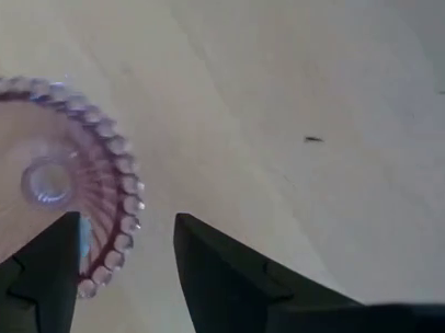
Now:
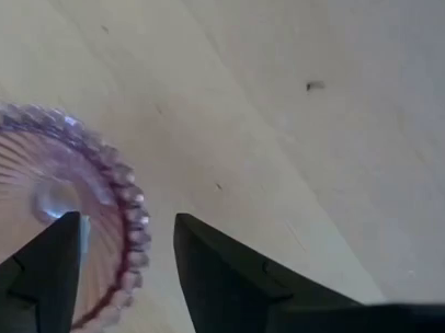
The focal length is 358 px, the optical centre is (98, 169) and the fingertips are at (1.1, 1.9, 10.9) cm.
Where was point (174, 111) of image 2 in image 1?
[181, 147]
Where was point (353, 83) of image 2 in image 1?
[347, 140]
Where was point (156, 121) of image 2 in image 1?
[162, 154]
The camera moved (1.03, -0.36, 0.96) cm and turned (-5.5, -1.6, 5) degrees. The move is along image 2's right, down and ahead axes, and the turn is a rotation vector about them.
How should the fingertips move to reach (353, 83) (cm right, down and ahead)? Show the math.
Match in image 1: (347, 140)
Lens distortion: small
Corrected for the turn = (347, 140) rotated by (5.5, 1.6, -5) degrees = (361, 81)
Parallax in x = 361 - 353 = 8 px, too small to triangulate
Depth by eye ≈ 16.1 cm
Right of the camera = (x - centre x) · depth / focal length = (353 - 98) · 16.1 / 358 = 11.5 cm
Down from the camera = (y - centre y) · depth / focal length = (83 - 169) · 16.1 / 358 = -3.9 cm
From the fingertips = (right, down, depth) - fingertips = (11.5, -3.9, 16.1) - (1.1, 1.9, 10.9) = (10.4, -5.8, 5.2) cm
Would closing now pinch that exact spot? no
